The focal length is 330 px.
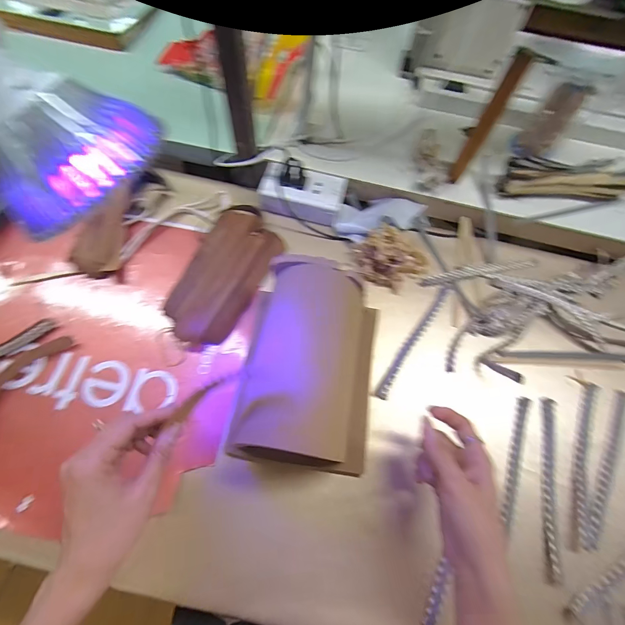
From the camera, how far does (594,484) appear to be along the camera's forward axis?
1.253 ft

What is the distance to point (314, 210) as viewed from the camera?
1.664 feet

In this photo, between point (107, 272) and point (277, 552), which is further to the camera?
point (107, 272)

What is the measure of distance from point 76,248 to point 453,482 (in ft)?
1.759

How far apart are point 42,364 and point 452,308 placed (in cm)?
54.3

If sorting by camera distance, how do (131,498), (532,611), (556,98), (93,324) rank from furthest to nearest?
(556,98) > (93,324) > (532,611) > (131,498)

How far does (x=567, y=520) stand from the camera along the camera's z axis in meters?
0.364

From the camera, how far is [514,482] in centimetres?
37.9

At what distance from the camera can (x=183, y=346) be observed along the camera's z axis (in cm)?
43.2

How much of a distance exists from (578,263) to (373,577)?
515 mm

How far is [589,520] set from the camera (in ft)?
1.193

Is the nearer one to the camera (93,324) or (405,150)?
(93,324)

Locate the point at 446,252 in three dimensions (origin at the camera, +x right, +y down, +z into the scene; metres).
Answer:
(0.205, -0.093, 0.512)

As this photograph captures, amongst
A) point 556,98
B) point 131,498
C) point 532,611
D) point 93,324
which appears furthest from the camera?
point 556,98

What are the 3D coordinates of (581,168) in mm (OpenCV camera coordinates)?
(398, -212, 494)

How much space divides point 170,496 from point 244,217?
35.5 cm

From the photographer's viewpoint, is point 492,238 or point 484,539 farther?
point 492,238

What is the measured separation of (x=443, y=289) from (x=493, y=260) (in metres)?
0.099

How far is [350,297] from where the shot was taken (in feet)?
1.337

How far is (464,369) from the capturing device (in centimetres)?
44.9

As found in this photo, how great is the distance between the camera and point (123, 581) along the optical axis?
310 mm

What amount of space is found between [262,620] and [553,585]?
0.967ft

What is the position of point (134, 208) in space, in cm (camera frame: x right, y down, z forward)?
(-27.0, -15.8, 50.7)
